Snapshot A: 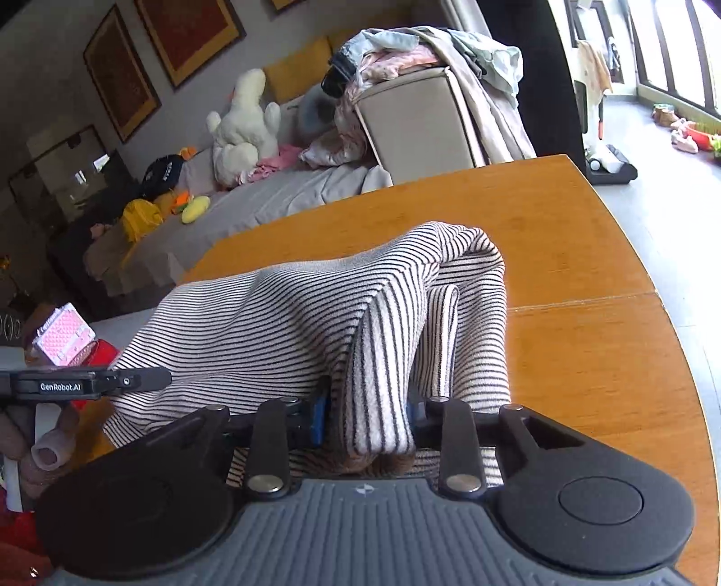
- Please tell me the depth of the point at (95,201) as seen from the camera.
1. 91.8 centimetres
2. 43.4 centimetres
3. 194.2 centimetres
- 3
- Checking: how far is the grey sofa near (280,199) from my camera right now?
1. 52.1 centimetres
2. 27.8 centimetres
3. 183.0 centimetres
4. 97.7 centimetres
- 4
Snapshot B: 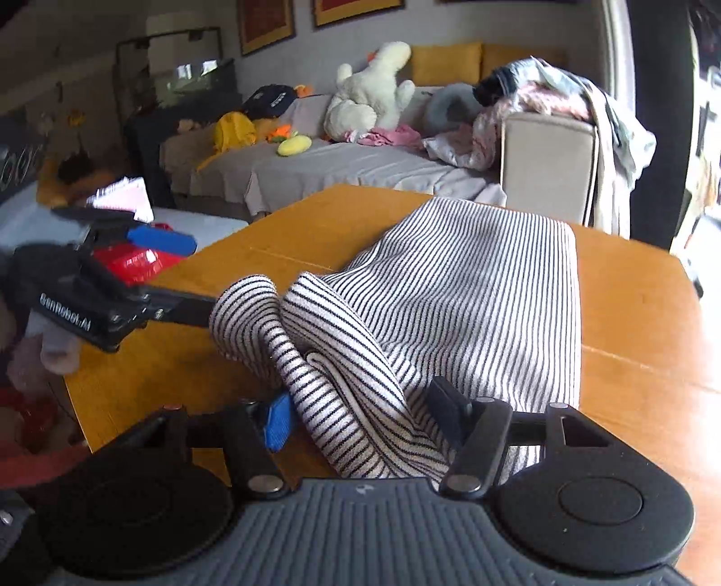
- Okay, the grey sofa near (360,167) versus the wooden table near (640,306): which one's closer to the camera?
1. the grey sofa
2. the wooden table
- 2
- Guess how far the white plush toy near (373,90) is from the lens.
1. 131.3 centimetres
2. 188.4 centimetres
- 1
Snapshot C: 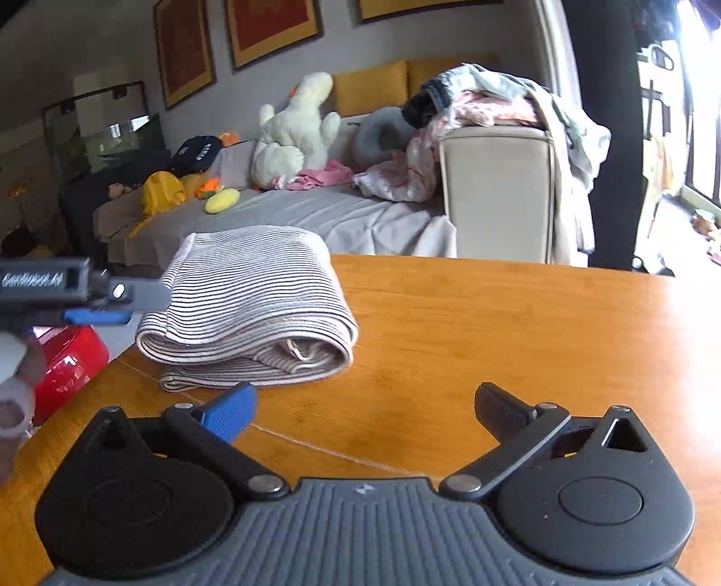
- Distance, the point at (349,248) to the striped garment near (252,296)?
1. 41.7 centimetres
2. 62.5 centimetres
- 2
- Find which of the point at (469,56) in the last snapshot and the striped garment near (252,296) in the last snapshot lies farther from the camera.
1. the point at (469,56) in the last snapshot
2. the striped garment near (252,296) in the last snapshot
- 1
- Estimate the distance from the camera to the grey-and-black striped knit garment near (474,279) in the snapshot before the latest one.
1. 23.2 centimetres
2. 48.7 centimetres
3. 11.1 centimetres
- 1
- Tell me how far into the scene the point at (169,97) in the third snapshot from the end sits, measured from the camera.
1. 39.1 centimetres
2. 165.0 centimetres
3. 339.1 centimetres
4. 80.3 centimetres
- 2
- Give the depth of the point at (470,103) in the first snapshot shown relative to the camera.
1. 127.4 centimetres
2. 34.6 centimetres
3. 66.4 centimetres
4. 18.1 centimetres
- 3
